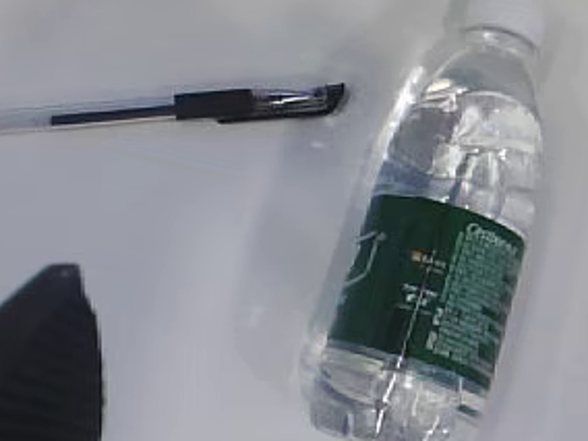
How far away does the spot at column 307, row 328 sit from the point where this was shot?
Approx. 39.5cm.
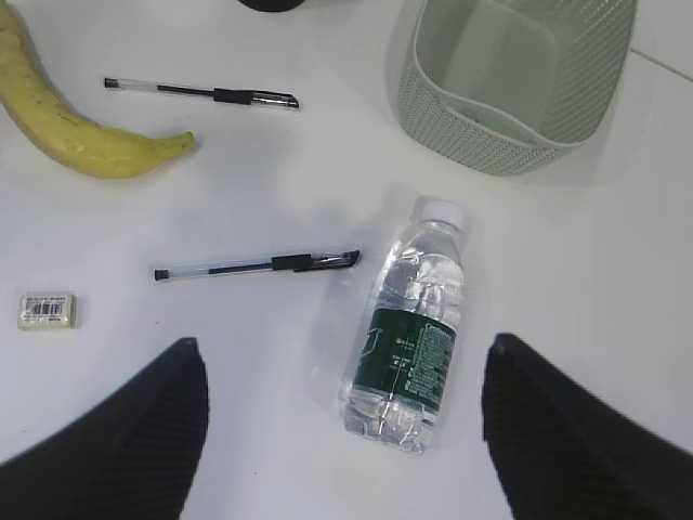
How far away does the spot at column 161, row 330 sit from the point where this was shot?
Approx. 37.4cm.
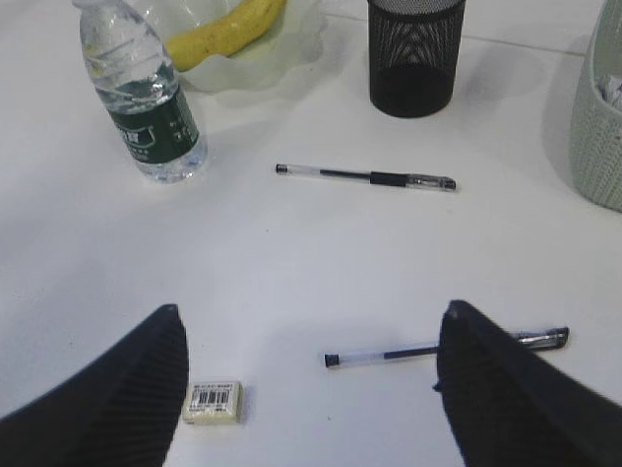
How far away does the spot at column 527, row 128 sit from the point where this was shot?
Approx. 42.2cm.
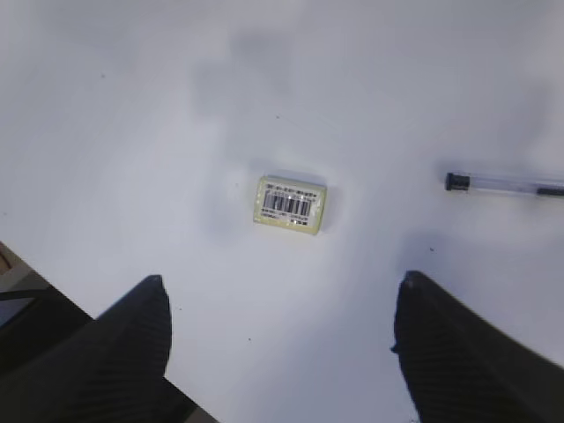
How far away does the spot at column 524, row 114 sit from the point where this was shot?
Approx. 18.7cm.
